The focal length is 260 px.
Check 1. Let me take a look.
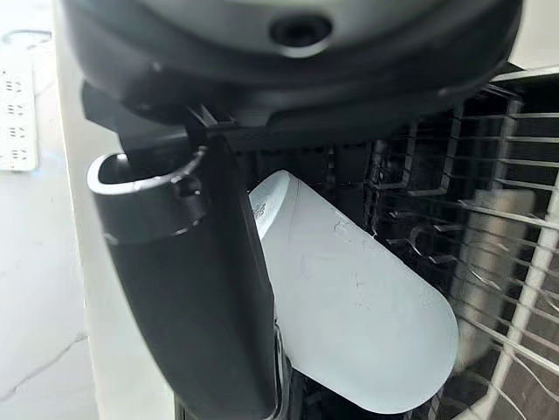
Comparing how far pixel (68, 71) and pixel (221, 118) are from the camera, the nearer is pixel (221, 118).
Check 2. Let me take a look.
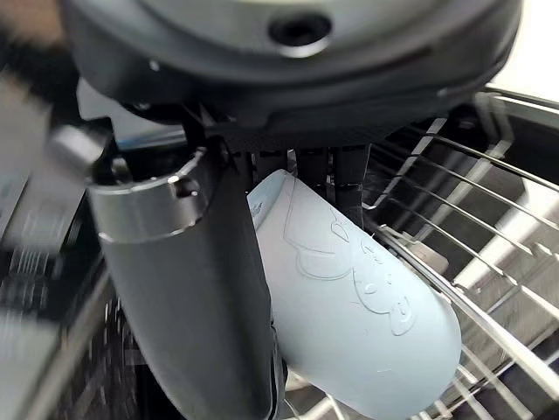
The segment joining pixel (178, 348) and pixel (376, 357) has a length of 0.080 meters.
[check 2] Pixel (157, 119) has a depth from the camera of 0.053 meters.
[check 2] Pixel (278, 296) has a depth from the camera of 0.096 meters.
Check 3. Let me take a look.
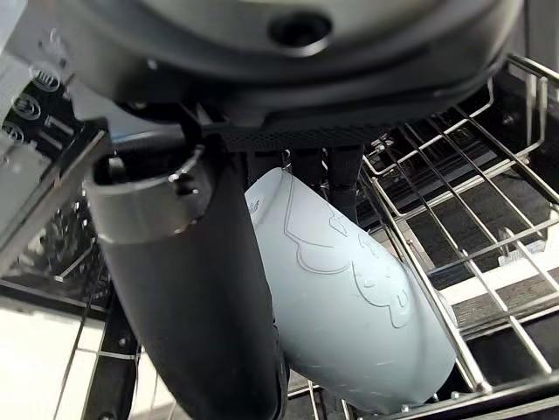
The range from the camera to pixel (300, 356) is 0.104 meters.
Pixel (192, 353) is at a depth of 0.065 meters.
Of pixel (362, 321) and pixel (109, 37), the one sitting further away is pixel (362, 321).
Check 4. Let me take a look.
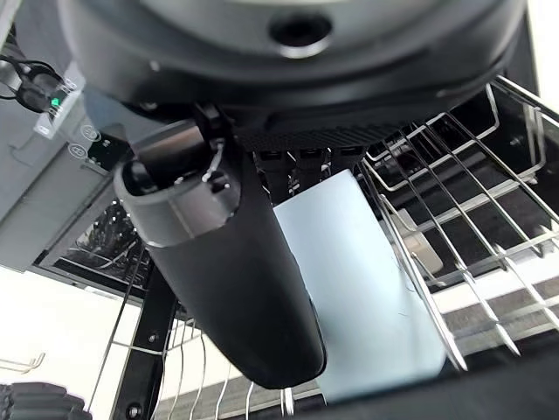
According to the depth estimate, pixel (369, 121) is 0.063 meters from the camera.
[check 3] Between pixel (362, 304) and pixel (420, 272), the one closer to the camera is pixel (362, 304).
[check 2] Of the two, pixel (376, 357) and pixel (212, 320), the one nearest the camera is pixel (212, 320).
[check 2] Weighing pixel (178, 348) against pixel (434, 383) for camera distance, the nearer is pixel (178, 348).
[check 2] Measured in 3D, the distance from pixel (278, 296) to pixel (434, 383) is 0.078 meters.
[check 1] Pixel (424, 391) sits 0.131 meters from the camera.
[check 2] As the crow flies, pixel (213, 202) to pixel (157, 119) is 0.020 meters.
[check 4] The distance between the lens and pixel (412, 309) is 0.116 meters.
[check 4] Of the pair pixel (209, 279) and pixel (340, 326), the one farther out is pixel (340, 326).
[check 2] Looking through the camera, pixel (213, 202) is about 0.055 meters away.
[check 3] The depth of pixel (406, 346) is 0.111 meters.
